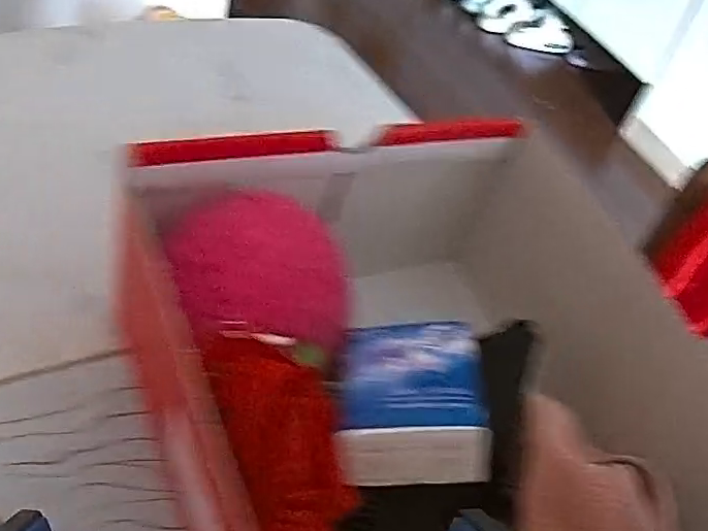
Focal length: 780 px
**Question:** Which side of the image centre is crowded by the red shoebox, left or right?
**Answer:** right

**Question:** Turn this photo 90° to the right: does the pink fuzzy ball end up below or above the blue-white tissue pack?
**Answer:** above

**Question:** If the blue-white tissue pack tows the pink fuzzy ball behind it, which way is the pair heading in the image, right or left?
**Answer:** right

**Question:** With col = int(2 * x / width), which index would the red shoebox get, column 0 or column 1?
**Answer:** column 1

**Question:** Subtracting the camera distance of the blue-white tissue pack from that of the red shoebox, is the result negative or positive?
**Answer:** positive

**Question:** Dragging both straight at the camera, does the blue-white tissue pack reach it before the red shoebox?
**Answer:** yes

